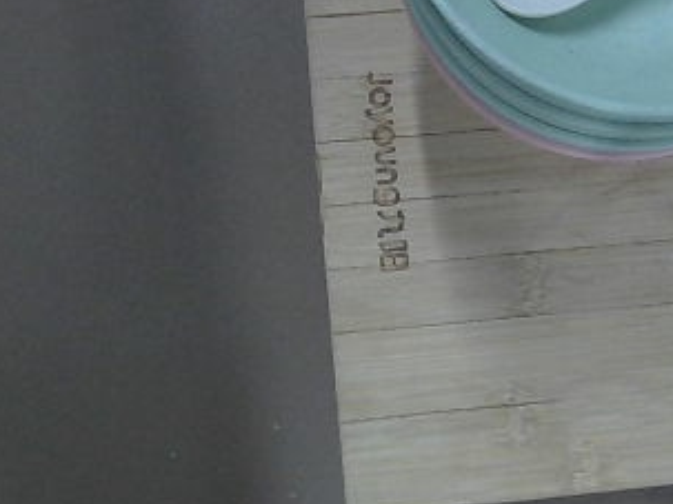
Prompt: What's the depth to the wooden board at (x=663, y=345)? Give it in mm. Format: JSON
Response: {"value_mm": 353}

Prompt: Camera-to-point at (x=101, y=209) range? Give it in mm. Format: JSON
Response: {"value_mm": 380}

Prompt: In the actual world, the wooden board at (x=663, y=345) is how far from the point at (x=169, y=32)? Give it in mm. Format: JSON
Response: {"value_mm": 209}

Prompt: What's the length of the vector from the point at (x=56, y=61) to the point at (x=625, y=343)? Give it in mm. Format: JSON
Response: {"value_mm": 226}

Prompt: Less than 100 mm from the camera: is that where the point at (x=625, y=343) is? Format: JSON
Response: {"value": false}

